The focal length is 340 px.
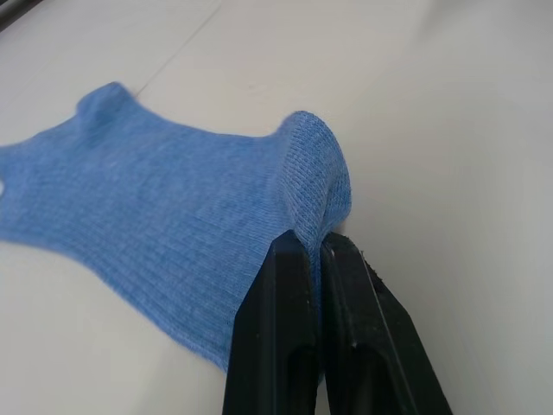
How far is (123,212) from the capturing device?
143mm

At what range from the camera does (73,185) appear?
16.3cm

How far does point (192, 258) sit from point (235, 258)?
0.65 inches

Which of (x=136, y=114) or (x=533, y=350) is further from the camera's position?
(x=136, y=114)

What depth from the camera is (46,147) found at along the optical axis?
0.187 metres

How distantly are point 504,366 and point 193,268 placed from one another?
0.089 m

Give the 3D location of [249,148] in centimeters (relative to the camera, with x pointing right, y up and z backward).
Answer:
(-1.1, 2.3, -14.2)

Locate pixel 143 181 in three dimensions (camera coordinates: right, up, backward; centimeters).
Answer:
(-5.8, 1.0, -15.1)

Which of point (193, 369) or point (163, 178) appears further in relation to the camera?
point (163, 178)

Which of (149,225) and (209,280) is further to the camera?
(149,225)

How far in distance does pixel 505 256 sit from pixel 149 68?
0.215 m

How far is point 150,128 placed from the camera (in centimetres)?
17.5

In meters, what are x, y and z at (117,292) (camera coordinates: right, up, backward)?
(-0.055, -0.031, -0.120)

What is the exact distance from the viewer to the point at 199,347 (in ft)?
0.323

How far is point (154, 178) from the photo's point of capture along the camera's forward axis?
150mm

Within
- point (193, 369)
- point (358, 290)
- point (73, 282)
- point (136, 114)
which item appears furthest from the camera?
point (136, 114)

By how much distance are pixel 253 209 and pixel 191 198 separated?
0.029 m

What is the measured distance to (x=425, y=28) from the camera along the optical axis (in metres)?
0.161

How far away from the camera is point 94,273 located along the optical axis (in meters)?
0.129

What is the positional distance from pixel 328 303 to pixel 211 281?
0.049m

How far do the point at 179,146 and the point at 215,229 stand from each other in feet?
0.189

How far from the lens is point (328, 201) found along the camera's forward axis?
0.322ft

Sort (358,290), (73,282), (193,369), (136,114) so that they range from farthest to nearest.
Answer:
(136,114), (73,282), (193,369), (358,290)
